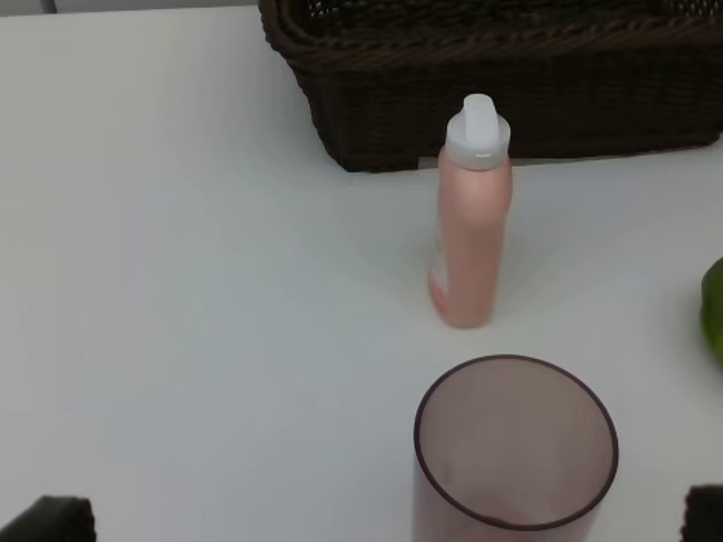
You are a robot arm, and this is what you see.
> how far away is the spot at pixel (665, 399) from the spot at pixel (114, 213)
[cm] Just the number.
30.6
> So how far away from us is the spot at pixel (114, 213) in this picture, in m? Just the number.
0.523
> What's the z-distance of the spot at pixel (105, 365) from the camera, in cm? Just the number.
45.3
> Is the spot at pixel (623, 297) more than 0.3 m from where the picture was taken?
yes
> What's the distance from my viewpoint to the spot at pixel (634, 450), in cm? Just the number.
42.5
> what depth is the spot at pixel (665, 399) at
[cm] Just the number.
44.3
